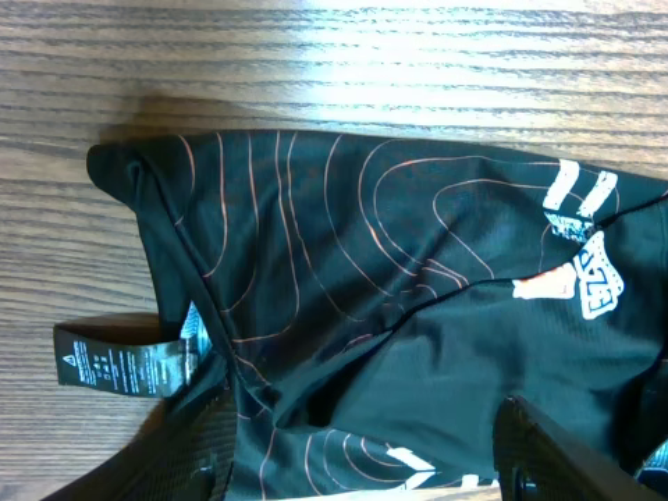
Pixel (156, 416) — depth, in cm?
21.5 cm
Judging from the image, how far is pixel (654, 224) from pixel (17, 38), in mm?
258 mm
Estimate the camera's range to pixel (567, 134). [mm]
180 mm
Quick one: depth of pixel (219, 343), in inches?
6.8 in
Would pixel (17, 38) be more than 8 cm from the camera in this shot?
Yes
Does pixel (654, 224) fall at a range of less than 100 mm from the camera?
No
